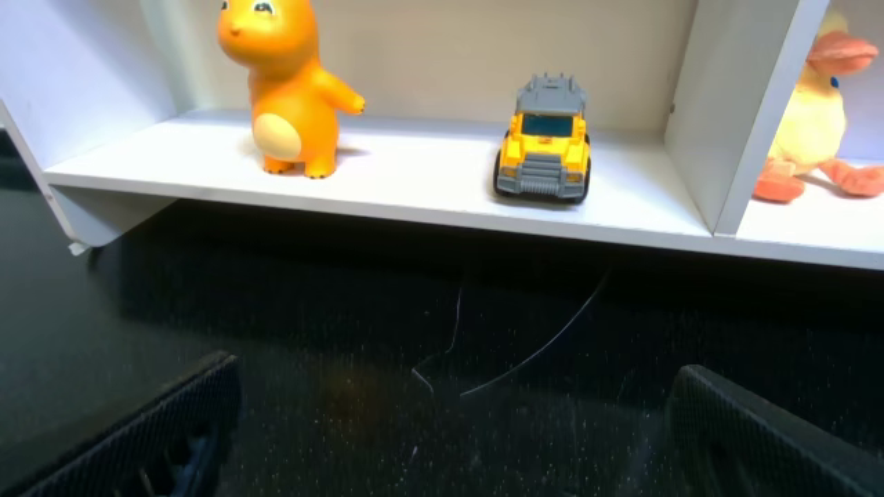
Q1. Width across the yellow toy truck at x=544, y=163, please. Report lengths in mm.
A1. 53 millimeters

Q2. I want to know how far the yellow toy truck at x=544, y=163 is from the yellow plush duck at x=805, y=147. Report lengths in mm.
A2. 184 millimeters

